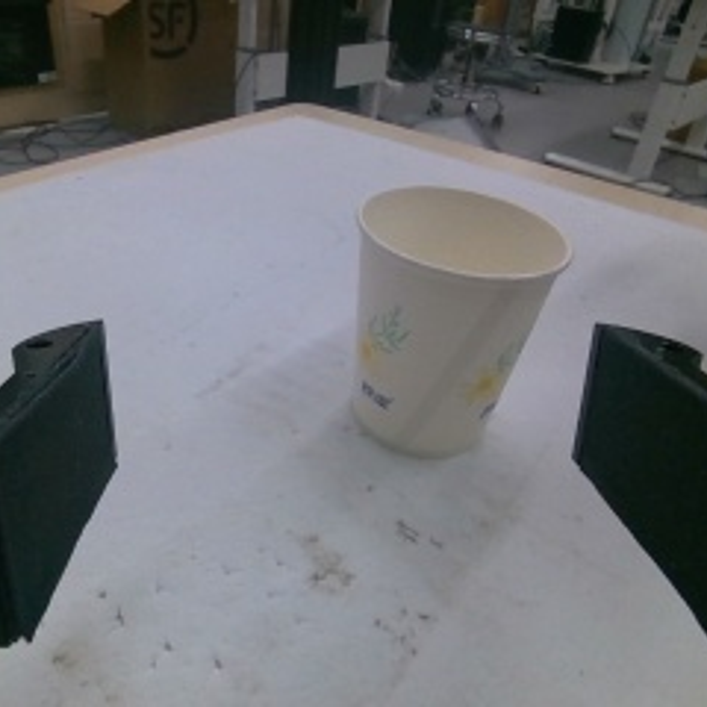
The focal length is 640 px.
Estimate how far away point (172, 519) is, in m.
0.206
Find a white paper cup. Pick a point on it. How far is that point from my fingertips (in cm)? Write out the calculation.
Where the fingertips would meet: pixel (343, 395), depth ≈ 11.4 cm
White paper cup: pixel (425, 301), depth ≈ 19.6 cm
Forward = object depth − fingertip depth = 19.6 − 11.4 = 8.2 cm
Right of the fingertips ≈ 3.2 cm
Down from the fingertips ≈ -2.3 cm
Distance = √(forward² + right² + down²) = √(8.2² + 3.2² + (-2.3)²) = 9.1 cm
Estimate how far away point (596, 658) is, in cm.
17.6
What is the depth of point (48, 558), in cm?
8.0
